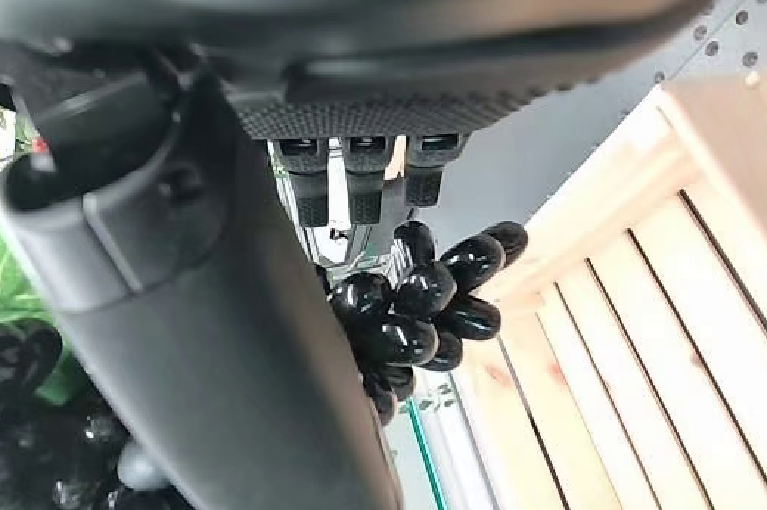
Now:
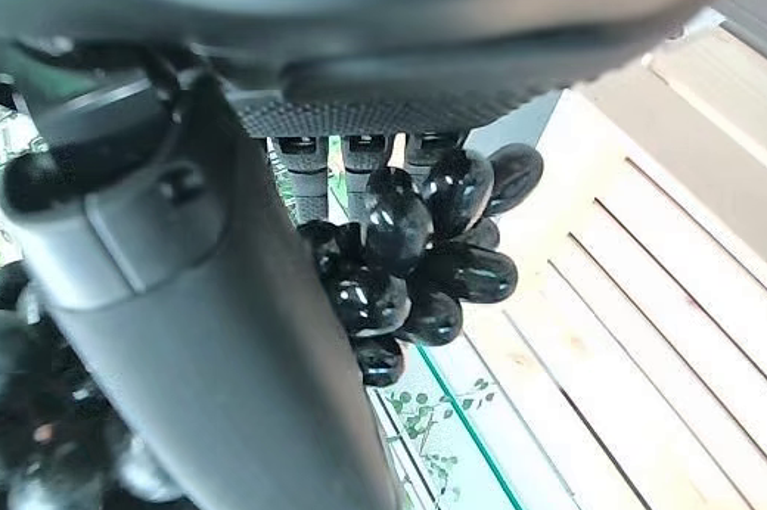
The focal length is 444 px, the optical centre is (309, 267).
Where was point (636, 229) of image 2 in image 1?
[661, 269]
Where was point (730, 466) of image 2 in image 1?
out of view
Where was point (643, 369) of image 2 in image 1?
[619, 415]
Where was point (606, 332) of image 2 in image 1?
[592, 369]
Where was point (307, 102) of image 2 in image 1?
on the gripper
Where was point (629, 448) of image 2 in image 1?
[580, 489]
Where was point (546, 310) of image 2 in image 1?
[535, 332]
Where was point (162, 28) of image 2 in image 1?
on the gripper
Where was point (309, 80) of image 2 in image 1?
on the gripper
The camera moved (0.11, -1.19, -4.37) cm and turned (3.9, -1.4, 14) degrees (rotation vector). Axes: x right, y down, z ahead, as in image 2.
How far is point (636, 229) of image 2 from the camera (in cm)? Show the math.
Match in image 1: (661, 269)
Lens distortion: small
With the camera's turn undone = (661, 269) rotated by (-3.9, 1.4, -14) degrees = (671, 211)
Disparity in x = 671 − 636 = 35 px
Pixels from centre = 671 − 309 = 362 px
Depth = (focal length × move right − pixels from centre × move ahead) ÷ disparity = (444 × 0.11 − 362 × (-4.37)) ÷ 35 = (48.84 − (-1581.94)) ÷ 35 = 1630.78 ÷ 35 = 46.6 cm
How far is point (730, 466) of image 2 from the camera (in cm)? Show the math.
Match in image 1: out of view, so can't triangulate
Depth by eye ≈ 47.4 cm
